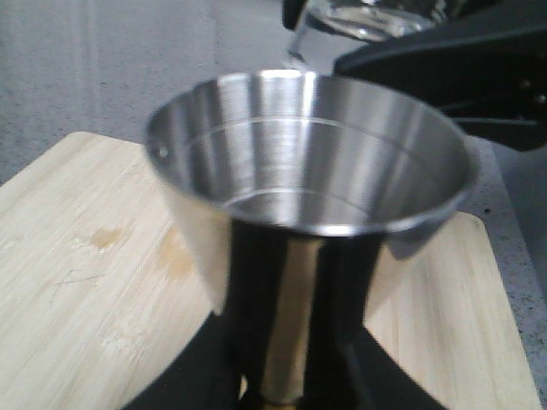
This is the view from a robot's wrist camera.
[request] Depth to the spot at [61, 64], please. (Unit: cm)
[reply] 46.1 centimeters.
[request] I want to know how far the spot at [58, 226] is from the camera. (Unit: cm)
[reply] 24.2 centimeters.
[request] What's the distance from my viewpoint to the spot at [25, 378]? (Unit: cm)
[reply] 17.5 centimeters.
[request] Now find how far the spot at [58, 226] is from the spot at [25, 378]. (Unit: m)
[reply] 0.087 meters.
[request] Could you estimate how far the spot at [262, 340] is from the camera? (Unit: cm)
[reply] 6.7 centimeters.
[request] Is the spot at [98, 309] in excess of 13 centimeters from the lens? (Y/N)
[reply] Y.
